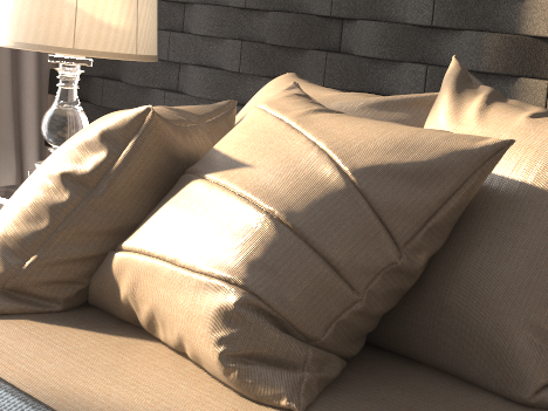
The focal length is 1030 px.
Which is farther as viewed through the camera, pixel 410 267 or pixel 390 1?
pixel 390 1

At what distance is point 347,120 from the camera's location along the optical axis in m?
1.68

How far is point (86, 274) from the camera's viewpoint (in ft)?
6.14

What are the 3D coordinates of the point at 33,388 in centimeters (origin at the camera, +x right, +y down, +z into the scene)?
(-31, 24, 151)

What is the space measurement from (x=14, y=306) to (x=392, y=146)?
2.30 feet

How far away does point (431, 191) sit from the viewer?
154 cm

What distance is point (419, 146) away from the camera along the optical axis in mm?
1556

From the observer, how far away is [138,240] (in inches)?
68.1

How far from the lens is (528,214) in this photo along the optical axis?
5.13ft

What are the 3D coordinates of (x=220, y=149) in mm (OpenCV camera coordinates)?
(-84, -93, 1763)

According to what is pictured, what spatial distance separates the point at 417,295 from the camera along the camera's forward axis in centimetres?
166

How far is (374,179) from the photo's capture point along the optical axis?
1.55 metres

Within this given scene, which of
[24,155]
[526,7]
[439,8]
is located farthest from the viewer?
[24,155]

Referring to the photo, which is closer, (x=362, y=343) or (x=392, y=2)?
(x=362, y=343)

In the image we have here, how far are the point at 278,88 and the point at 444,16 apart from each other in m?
0.57

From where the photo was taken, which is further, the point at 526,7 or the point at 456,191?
the point at 526,7

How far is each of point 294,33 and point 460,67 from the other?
1136 mm

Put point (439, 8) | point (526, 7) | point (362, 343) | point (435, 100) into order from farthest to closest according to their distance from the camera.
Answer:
1. point (439, 8)
2. point (526, 7)
3. point (435, 100)
4. point (362, 343)

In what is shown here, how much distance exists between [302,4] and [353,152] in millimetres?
1585

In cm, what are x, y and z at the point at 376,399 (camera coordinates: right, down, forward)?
(15, 28, 151)

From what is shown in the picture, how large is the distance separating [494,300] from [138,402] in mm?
523

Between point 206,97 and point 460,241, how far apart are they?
1.90m

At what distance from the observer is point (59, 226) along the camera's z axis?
6.01ft
